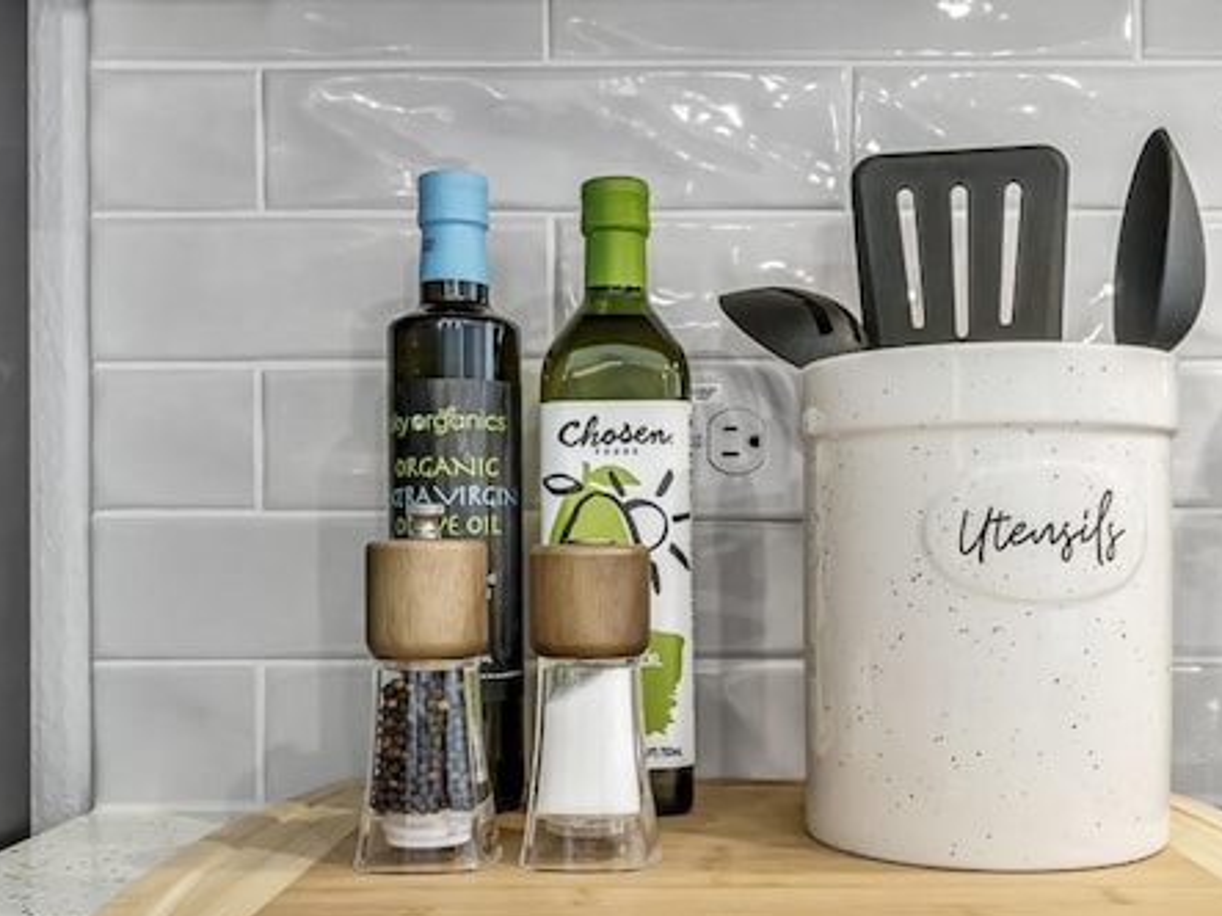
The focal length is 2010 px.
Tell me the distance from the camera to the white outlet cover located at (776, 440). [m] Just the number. 1.019
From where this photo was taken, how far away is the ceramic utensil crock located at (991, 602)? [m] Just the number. 0.804
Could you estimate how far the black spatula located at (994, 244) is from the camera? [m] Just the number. 0.873
